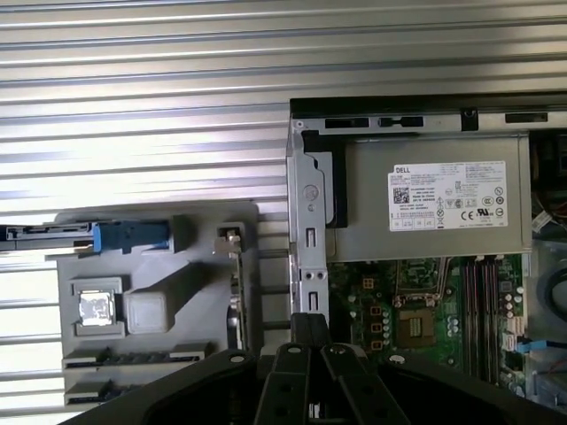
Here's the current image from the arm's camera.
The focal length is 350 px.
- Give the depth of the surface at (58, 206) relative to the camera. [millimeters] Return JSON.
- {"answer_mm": 378}
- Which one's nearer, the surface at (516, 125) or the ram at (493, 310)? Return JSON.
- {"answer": "surface at (516, 125)"}
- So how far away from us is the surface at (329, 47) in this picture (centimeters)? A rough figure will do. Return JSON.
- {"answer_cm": 38}
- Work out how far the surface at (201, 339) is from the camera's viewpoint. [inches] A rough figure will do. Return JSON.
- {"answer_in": 15}
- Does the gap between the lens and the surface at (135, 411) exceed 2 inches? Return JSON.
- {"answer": true}
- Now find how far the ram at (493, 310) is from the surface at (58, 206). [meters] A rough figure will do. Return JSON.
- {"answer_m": 0.48}
